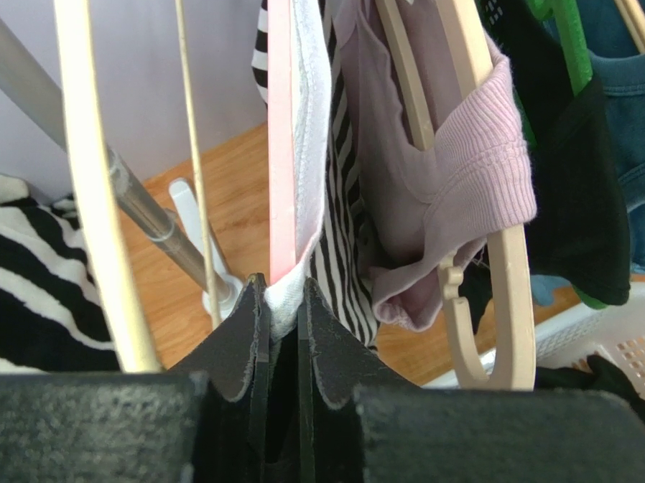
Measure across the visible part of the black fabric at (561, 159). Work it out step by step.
Real span ≈ 13.8 cm
Edge pixels: (529, 10), (592, 297)
Apparent span = √((592 - 529)² + (297 - 10)²) = 294 px
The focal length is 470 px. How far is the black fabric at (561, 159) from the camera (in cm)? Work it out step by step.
Distance = focal length × real span / apparent span = 470 × 13.8 / 294 = 22.1 cm
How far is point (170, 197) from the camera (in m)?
0.674
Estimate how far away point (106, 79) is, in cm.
51.8
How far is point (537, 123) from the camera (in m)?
0.226
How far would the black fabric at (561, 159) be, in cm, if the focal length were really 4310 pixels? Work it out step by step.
Distance = focal length × real span / apparent span = 4310 × 13.8 / 294 = 202.3 cm
